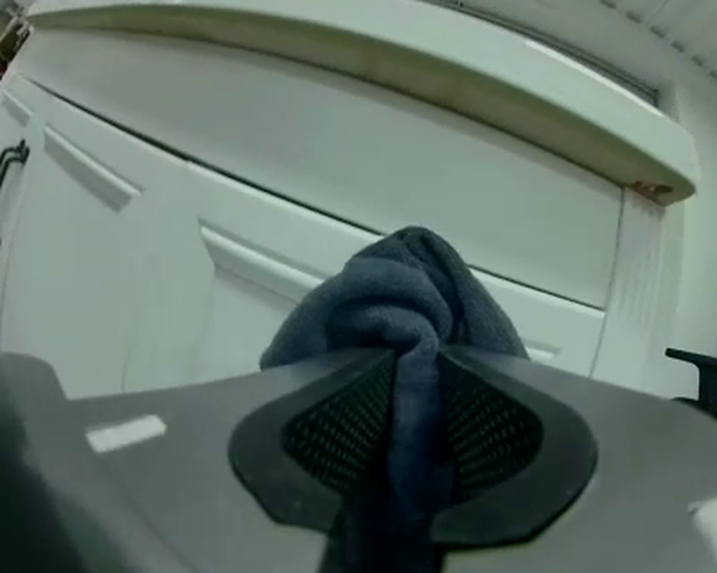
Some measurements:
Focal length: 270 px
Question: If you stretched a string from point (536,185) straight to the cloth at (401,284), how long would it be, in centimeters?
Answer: Estimated: 8.8 cm.

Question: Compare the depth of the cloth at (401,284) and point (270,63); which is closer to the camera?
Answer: The closer one is the cloth at (401,284).

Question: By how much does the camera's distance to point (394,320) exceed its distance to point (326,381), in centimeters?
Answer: That's about 2.1 cm.

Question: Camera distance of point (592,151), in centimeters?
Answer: About 10.0 cm from the camera.

